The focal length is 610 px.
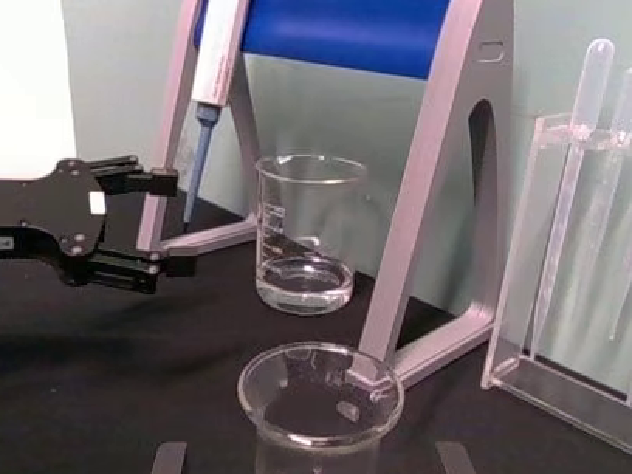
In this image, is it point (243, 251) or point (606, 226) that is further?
point (243, 251)

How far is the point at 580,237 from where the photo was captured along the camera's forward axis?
1.431 ft

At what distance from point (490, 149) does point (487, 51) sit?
2.79 inches

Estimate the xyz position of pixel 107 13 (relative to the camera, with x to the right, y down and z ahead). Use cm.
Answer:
(-30.1, -32.3, 87.7)

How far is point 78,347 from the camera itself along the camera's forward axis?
0.437m

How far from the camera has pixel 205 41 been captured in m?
0.490

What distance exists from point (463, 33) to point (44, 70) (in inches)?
33.65

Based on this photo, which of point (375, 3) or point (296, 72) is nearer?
point (375, 3)

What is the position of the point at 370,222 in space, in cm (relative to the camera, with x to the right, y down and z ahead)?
(5.2, -1.4, 59.0)

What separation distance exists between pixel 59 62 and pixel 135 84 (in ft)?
0.779

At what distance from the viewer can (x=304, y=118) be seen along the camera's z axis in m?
0.628

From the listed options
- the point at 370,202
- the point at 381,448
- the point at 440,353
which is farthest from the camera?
the point at 370,202

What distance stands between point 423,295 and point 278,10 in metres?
0.273

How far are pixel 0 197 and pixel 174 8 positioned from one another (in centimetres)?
49.1

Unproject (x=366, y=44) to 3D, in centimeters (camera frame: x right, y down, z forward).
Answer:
(3.3, -12.8, 41.3)

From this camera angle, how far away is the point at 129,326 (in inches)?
18.56

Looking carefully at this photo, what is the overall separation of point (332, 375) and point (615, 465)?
265 millimetres

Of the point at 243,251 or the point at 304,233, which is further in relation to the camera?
the point at 243,251

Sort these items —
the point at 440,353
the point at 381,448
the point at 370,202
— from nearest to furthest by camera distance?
the point at 381,448, the point at 440,353, the point at 370,202

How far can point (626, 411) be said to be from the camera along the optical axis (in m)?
0.402

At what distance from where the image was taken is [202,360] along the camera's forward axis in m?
0.435

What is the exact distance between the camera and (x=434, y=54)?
37.6cm

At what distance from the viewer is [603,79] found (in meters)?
0.357
